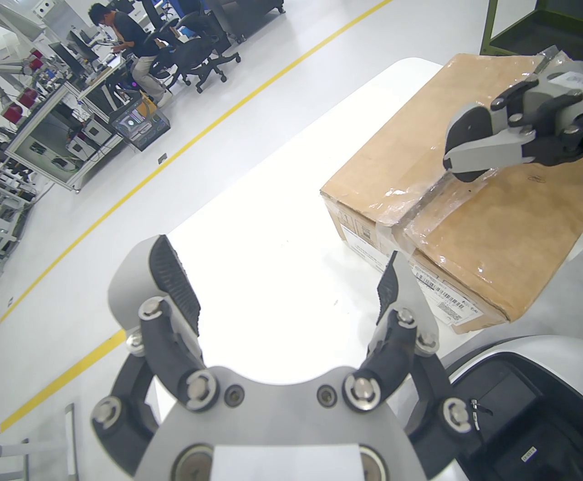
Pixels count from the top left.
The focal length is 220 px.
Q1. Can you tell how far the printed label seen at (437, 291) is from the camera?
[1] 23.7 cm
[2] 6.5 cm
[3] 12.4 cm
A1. [1] 23.7 cm

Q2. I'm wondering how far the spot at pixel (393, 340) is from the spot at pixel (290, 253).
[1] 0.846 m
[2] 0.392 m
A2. [2] 0.392 m

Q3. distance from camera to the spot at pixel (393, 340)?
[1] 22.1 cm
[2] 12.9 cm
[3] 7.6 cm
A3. [3] 7.6 cm

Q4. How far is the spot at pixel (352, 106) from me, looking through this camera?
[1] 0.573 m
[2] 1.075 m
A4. [1] 0.573 m

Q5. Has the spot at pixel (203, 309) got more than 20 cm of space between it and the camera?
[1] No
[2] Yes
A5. [2] Yes

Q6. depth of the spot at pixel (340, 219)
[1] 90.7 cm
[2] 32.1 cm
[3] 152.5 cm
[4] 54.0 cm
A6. [2] 32.1 cm

